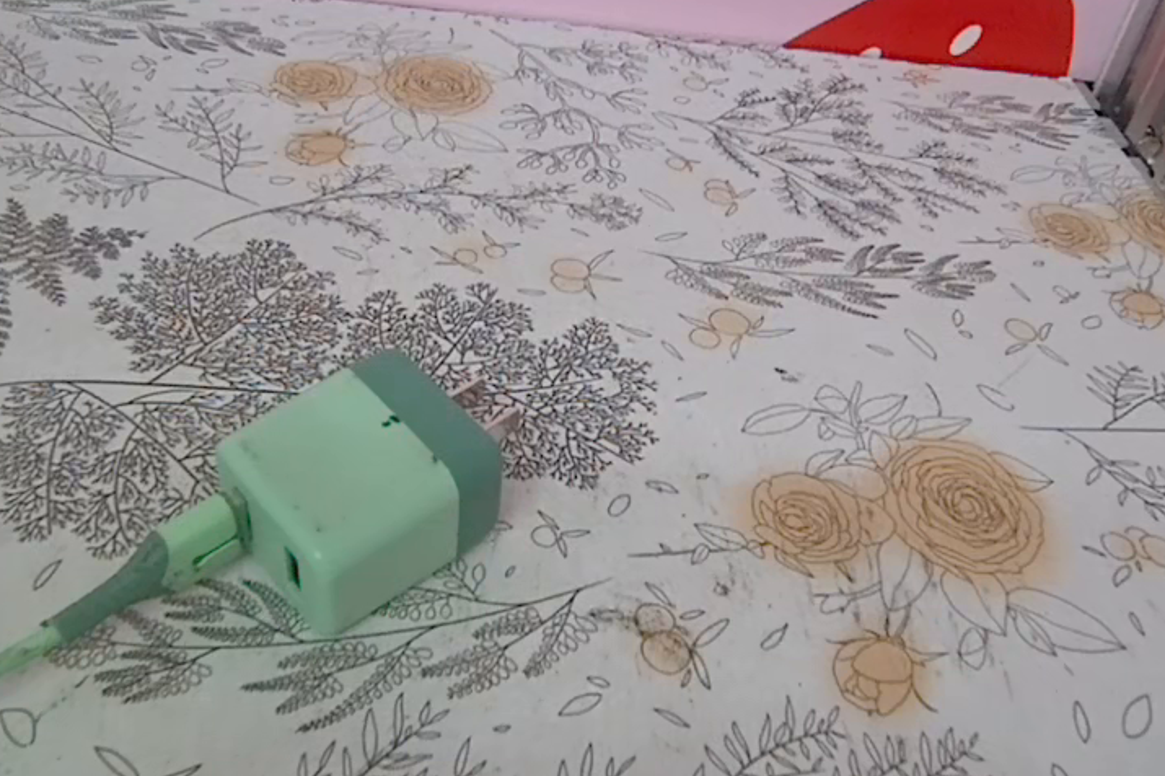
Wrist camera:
Is the breadth of the mint green plug at (369, 475) smaller than 3 cm?
no

depth from camera for the mint green plug at (369, 475)
Give it in cm. Answer in a sentence.
Its depth is about 21.9 cm.

